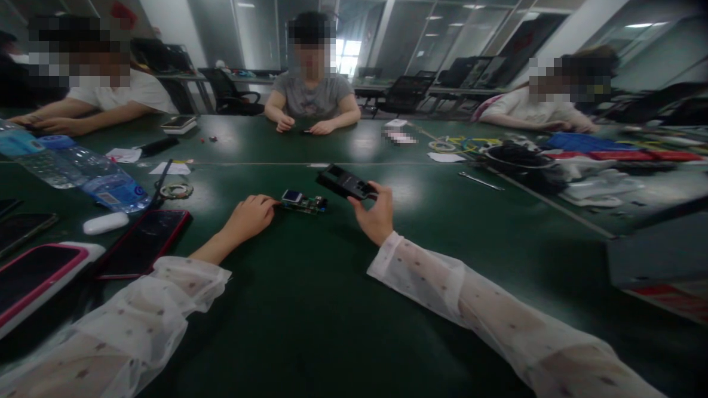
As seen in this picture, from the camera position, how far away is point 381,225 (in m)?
0.34

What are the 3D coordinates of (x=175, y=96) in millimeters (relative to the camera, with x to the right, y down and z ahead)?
(-2411, -1877, 1981)

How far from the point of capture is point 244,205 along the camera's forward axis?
13.18 inches

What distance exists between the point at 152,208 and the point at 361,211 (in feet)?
1.44

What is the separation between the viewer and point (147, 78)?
0.74 meters

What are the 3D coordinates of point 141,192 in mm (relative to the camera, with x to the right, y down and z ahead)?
(-451, -19, 299)

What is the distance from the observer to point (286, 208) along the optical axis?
0.39 m

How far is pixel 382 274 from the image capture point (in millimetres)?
307

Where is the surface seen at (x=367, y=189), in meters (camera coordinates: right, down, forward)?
(0.023, -0.023, 0.366)

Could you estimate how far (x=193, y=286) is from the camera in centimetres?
19.4

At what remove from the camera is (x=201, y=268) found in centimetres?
20.7

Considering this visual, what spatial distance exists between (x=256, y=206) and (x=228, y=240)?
0.10 meters

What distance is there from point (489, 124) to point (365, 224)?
1.55 meters

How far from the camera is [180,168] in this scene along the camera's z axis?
1.474 ft

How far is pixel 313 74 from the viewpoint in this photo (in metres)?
0.91
